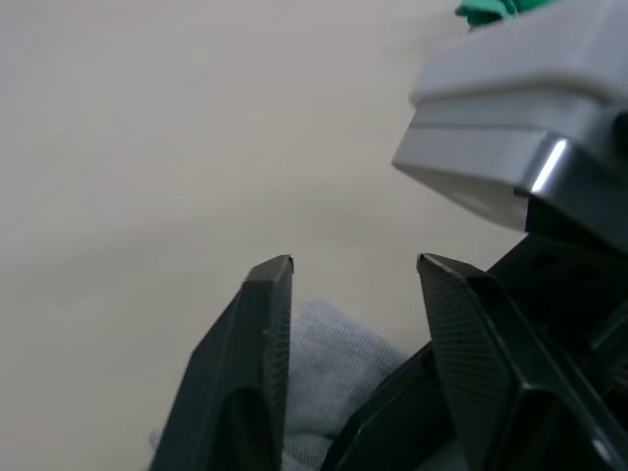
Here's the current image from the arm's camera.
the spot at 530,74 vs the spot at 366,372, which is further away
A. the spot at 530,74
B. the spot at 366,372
B.
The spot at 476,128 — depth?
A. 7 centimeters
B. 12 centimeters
A.
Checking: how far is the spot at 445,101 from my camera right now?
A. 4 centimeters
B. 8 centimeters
B.
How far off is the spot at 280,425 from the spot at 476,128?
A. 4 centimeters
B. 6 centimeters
B.
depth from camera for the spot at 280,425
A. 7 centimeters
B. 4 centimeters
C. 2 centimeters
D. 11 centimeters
A.
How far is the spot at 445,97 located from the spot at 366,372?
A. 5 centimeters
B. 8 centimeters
B.
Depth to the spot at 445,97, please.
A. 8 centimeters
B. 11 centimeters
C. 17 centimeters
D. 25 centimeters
A.
